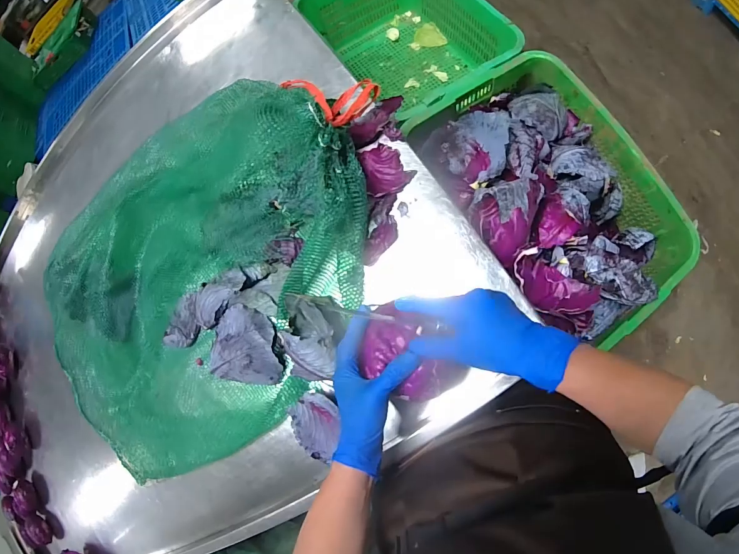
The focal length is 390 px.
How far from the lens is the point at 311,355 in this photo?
20.99 inches

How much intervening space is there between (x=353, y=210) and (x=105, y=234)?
0.49m

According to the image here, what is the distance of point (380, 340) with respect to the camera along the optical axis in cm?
41.9

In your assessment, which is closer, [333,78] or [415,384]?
[415,384]

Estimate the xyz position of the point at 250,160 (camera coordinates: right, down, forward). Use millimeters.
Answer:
(-157, -144, 463)

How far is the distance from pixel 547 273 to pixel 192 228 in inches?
24.56

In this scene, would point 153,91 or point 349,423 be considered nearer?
point 349,423

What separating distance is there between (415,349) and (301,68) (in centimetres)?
55.7

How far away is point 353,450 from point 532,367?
0.20 meters

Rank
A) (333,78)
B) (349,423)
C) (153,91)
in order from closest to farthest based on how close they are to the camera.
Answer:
(349,423) → (333,78) → (153,91)

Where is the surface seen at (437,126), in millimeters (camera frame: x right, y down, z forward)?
(136, -320, 768)

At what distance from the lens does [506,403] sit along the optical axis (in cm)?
43.7

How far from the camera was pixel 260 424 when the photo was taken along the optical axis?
21.94 inches

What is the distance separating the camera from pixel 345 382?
1.361 feet

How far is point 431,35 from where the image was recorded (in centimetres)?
115.7

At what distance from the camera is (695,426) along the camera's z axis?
21.9cm

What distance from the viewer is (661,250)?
0.78 m

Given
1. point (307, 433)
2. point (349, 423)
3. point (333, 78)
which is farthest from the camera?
point (333, 78)

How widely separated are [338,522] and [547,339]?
293mm

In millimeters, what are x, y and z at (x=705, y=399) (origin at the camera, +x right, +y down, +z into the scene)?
(282, 115, 227)

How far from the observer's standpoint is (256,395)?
0.56 m

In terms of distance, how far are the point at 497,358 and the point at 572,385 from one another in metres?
0.08

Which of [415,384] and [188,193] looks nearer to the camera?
[415,384]
